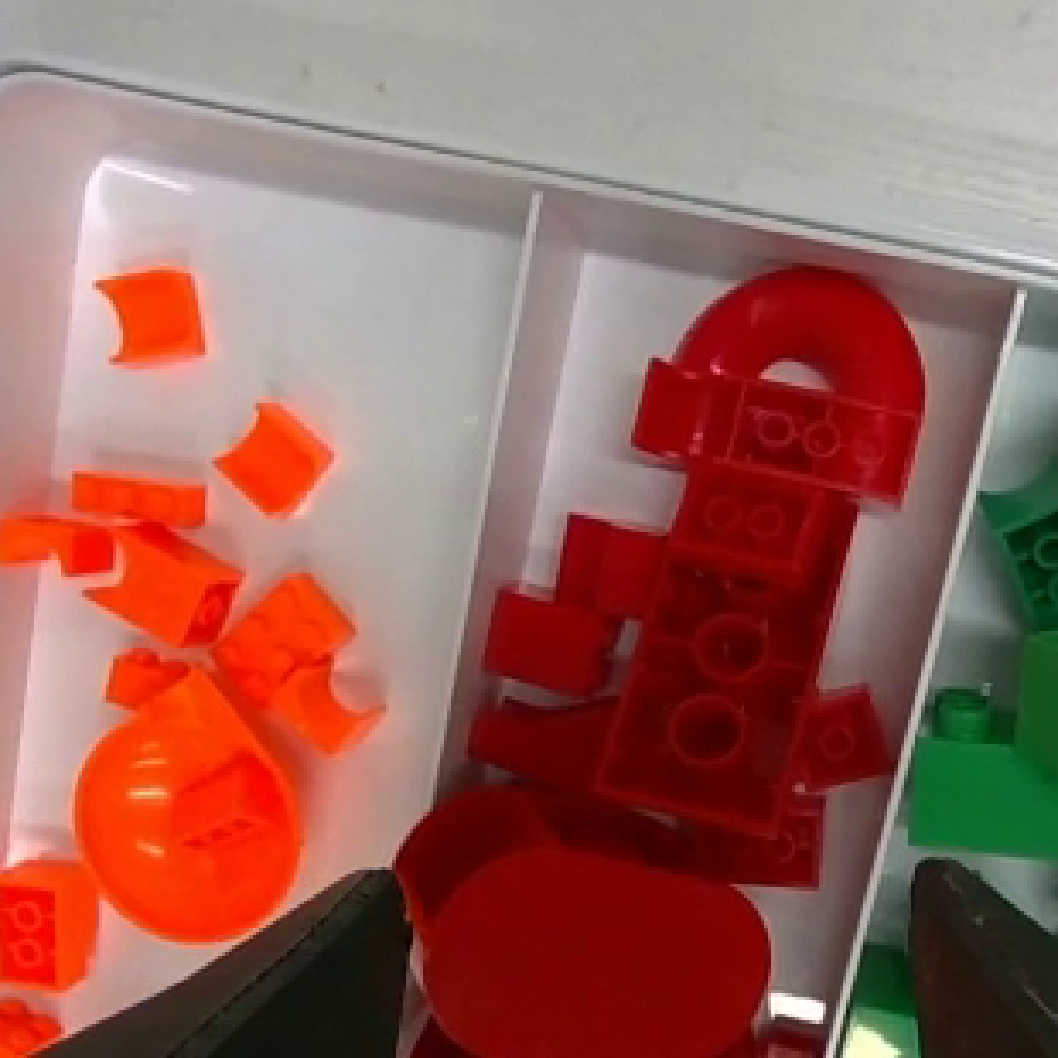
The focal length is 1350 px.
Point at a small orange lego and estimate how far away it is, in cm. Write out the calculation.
Location: (162, 319)
Edge pixels: (143, 269), (161, 359)
Span in the image = sqrt((161 - 143)^2 + (359 - 269)^2) = 92 px
Actual span ≈ 1.7 cm
Distance = focal length * actual span / span in the image = 1350 * 1.7 / 92 = 24.9 cm
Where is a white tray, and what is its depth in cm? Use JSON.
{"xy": [459, 315], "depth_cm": 25.5}
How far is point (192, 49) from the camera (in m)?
0.259
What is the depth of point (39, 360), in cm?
26.1
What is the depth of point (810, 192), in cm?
25.0
